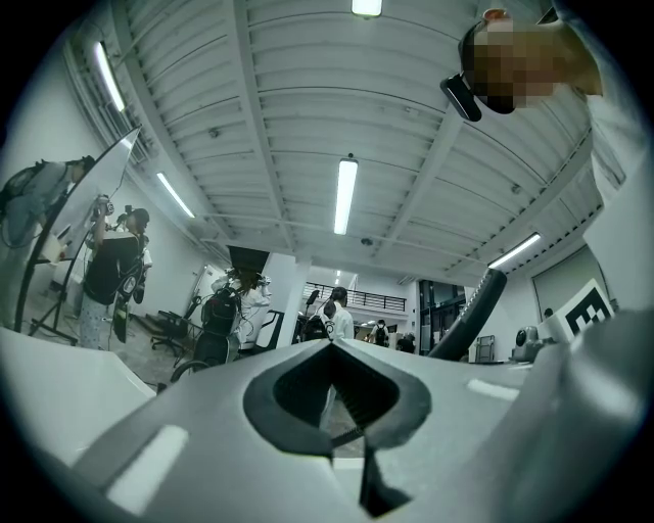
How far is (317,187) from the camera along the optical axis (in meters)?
1.979

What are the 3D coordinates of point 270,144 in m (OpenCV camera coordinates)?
(-0.677, -1.389, 1.480)

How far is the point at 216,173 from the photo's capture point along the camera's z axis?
6.229ft

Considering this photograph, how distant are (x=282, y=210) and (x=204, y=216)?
5.439ft

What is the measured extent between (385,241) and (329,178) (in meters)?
1.448

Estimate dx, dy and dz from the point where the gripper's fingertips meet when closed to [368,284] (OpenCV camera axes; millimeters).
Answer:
(1604, 822, 5888)

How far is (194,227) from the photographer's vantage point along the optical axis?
322.0 cm

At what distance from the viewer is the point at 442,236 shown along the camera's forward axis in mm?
2276

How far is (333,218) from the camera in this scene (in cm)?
247.8

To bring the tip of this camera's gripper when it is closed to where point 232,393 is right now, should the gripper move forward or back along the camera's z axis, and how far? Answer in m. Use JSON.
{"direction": "back", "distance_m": 0.055}

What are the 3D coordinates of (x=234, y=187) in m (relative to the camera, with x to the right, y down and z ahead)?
(-1.531, -1.236, 2.148)

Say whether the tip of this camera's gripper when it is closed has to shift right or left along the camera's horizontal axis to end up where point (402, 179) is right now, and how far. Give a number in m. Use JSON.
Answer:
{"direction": "right", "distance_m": 0.878}

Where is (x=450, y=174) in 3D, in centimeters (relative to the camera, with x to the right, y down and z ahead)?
(141.3, -102.8, 135.7)

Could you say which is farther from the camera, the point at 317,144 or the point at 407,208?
the point at 407,208

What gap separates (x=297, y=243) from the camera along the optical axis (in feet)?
11.099

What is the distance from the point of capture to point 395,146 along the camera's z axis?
4.225ft

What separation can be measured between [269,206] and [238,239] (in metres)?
1.479

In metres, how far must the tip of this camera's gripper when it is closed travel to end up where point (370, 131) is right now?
1.786

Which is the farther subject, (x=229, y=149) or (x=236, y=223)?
(x=236, y=223)

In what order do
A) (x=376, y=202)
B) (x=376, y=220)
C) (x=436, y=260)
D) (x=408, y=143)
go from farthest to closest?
(x=436, y=260)
(x=376, y=220)
(x=376, y=202)
(x=408, y=143)

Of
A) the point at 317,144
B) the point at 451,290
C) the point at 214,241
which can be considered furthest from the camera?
the point at 451,290

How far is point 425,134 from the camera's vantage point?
42.60 inches

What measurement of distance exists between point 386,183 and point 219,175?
248.0 cm

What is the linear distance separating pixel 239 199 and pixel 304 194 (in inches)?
49.18

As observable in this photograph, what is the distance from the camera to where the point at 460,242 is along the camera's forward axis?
2281 mm

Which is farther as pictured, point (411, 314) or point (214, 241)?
point (411, 314)

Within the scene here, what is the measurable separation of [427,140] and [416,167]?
1.069 ft
